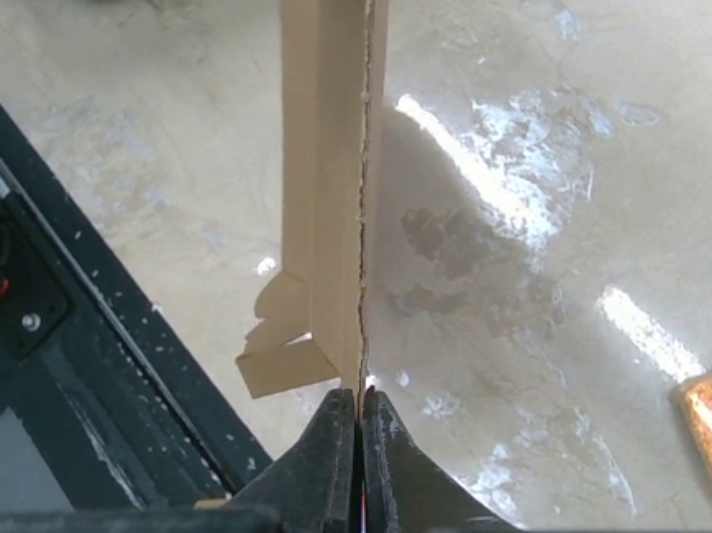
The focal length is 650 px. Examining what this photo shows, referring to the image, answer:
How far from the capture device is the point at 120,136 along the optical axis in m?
0.538

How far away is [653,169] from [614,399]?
141 millimetres

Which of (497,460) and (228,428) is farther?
(228,428)

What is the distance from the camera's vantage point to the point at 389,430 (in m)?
0.111

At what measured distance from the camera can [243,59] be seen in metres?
0.511

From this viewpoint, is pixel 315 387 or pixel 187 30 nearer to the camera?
pixel 315 387

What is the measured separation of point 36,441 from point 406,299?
0.317 metres

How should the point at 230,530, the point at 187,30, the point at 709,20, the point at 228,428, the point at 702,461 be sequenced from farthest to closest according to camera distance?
the point at 187,30
the point at 228,428
the point at 709,20
the point at 702,461
the point at 230,530

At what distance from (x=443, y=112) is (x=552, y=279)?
136mm

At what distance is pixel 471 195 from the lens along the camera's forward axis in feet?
1.408

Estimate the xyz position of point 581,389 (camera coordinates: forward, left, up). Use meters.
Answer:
(0.383, -0.137, -0.074)

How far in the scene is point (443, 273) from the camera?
0.426m

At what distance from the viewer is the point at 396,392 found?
1.385ft

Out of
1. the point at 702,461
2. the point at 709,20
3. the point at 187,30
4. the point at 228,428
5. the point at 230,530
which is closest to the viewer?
the point at 230,530

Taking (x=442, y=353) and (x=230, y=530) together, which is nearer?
(x=230, y=530)

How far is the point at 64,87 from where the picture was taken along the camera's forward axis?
0.569 meters

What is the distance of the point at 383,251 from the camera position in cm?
44.4

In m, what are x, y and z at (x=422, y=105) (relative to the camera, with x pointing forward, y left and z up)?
(0.453, -0.046, 0.110)

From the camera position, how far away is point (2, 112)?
1.938 feet

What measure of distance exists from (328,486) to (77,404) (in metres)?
0.469

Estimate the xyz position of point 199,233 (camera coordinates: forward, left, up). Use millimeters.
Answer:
(496, 119, 24)

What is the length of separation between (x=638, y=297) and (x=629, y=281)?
11mm

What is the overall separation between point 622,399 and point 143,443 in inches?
13.22
